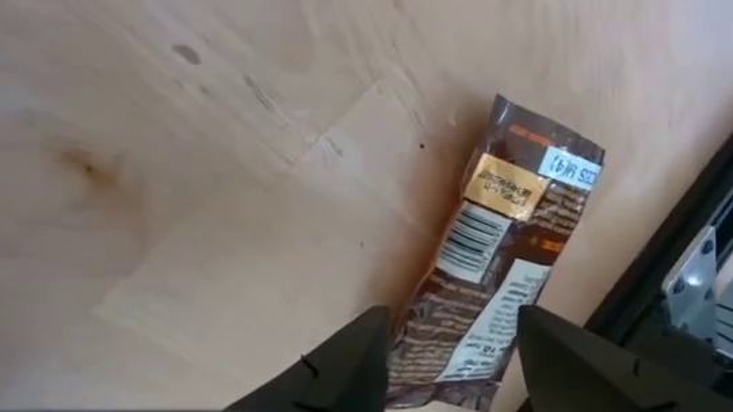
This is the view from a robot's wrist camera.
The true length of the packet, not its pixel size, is 109 mm.
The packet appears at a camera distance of 140 mm.
